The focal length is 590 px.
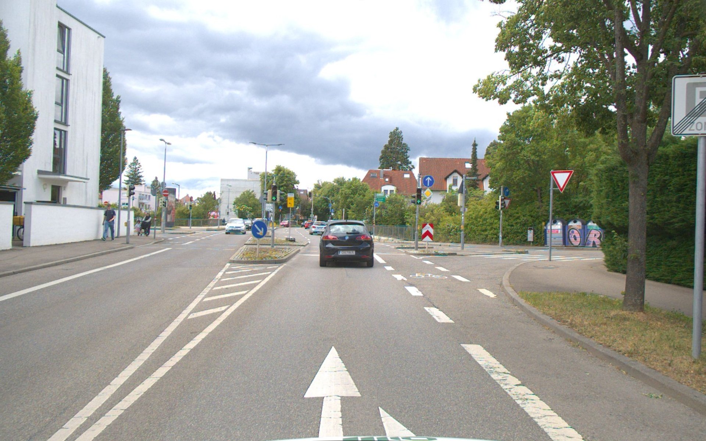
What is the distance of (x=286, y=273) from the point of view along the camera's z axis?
16348mm

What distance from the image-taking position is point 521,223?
38833 millimetres

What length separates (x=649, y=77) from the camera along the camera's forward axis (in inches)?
317

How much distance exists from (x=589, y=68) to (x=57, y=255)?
1830cm

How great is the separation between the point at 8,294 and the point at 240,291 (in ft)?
14.4

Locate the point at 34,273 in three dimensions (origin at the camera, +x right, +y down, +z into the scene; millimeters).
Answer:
(-8543, 1419, 15612)

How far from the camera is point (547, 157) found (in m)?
37.6

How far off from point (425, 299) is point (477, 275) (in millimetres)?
5672

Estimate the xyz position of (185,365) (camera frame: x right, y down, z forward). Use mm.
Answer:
(-1771, 1444, 6061)

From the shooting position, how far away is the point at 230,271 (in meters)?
16.9

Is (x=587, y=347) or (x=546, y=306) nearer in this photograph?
(x=587, y=347)

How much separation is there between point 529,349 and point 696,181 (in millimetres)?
7246

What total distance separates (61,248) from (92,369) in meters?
20.3

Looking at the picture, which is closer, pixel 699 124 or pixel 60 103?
pixel 699 124

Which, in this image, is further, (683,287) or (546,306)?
(683,287)

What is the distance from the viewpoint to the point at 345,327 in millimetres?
8140

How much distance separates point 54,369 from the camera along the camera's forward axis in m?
5.90

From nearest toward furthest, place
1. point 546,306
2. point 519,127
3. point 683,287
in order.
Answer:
point 546,306 < point 683,287 < point 519,127

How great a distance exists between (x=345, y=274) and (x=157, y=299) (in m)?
5.92

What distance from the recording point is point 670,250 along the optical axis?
529 inches

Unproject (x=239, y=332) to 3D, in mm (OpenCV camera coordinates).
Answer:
(-1547, 1434, 7708)

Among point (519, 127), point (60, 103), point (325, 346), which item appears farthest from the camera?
point (519, 127)

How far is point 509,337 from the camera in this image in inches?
303
